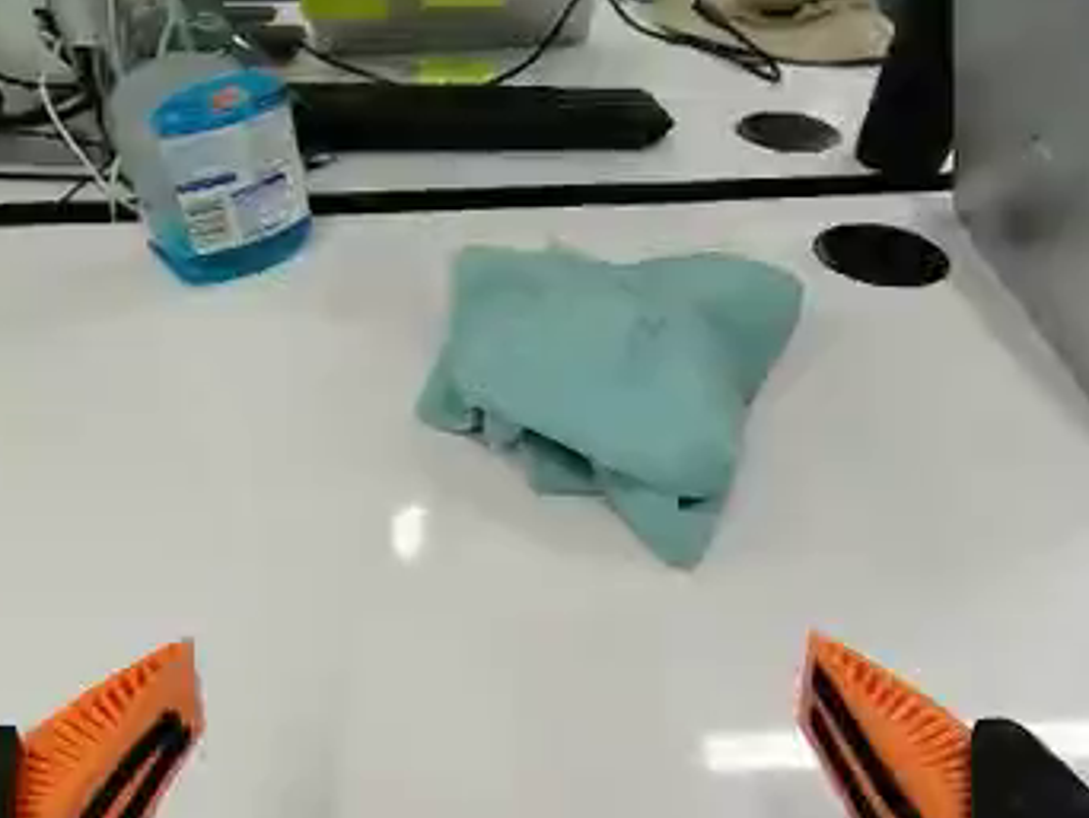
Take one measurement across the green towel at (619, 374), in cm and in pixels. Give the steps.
Physical span ≈ 16.9 cm
Edge pixels: (449, 307), (743, 423)
Span in pixels = √((743 − 449)² + (423 − 307)²) = 316 px
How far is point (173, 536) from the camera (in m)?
0.349
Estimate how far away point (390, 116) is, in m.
0.644
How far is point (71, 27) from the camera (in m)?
0.475
